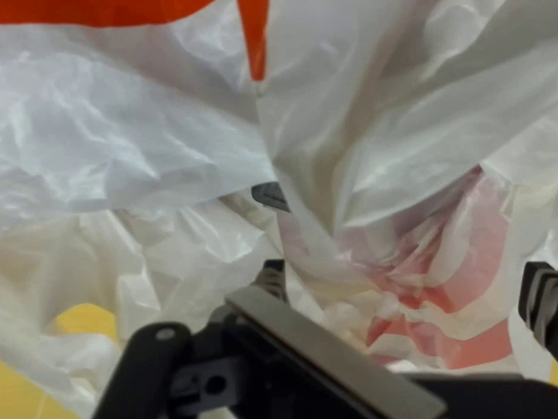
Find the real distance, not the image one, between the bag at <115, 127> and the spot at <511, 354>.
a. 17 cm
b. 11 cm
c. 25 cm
c. 25 cm

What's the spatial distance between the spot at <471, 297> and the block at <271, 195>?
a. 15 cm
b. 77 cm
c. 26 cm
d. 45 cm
a. 15 cm

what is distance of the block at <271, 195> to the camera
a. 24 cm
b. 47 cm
a. 24 cm

